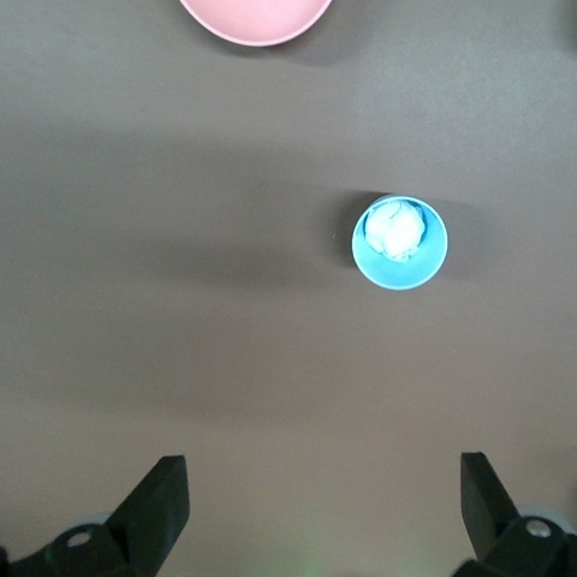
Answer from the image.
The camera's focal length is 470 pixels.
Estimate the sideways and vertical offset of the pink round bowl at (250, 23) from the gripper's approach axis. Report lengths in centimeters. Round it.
7cm left / 25cm up

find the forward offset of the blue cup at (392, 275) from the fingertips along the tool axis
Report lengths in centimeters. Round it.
27cm

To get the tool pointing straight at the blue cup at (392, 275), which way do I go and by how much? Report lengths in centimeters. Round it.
5cm right / 4cm up

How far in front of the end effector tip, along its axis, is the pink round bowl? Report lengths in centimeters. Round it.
24cm

